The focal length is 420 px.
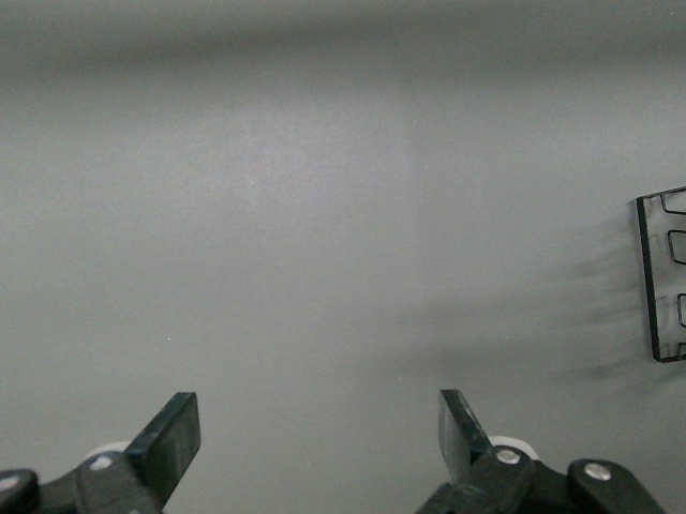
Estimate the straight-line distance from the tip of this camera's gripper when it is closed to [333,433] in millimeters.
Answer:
461

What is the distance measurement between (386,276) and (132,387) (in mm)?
395

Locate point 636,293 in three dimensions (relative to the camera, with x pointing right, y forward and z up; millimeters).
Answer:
(391, 555, -44)

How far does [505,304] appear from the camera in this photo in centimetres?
56.2

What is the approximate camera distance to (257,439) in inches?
23.35

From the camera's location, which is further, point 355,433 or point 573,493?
point 355,433

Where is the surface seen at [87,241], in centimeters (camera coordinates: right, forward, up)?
(-35.9, 57.1, 2.8)

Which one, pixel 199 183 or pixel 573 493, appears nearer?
pixel 573 493

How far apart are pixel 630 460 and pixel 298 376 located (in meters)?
0.481

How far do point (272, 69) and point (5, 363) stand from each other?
56.3 cm

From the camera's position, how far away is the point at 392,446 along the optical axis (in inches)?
23.11

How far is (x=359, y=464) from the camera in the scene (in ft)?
1.940

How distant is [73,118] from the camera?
554 millimetres

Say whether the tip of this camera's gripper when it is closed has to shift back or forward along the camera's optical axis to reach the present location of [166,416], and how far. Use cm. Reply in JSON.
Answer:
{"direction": "back", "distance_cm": 3.2}

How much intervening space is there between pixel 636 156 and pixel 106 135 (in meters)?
0.701

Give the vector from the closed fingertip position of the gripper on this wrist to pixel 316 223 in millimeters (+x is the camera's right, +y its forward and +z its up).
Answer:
(-29, 394, 114)

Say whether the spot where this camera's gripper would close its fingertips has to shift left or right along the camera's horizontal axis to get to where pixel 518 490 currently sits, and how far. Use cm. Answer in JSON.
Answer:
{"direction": "right", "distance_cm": 4.9}

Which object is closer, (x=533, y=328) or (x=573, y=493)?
(x=573, y=493)

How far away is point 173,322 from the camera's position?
22.81 inches

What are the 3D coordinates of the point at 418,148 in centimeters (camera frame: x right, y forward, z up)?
(9.5, 54.4, 14.9)

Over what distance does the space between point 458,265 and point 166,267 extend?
15.69 inches

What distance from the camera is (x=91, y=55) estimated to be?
544 mm

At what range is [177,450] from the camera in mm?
133

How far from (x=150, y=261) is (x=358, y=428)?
373mm

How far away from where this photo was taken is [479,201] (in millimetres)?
549
